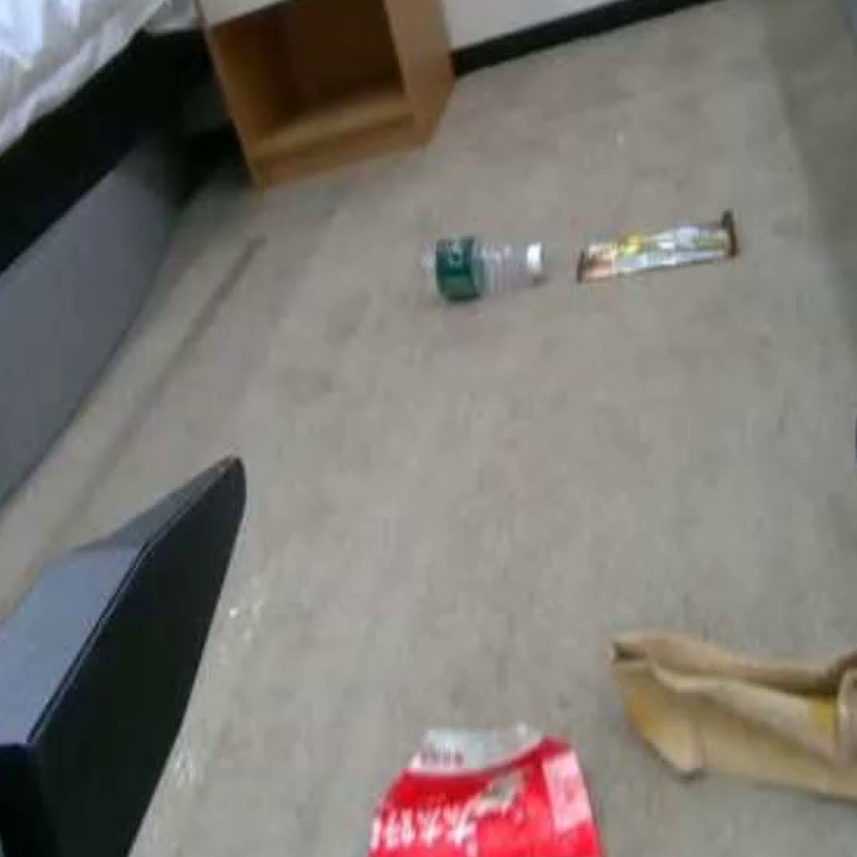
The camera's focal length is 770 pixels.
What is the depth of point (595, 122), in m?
1.371
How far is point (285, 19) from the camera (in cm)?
173.0
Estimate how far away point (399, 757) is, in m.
0.602
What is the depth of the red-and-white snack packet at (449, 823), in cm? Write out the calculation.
Real span: about 15.2 cm
Edges: (371, 839), (588, 796)
Apparent span = sqrt((588 - 371)^2 + (839 - 796)^2) = 221 px
Distance = focal length * real span / apparent span = 770 * 15.2 / 221 = 53.0 cm
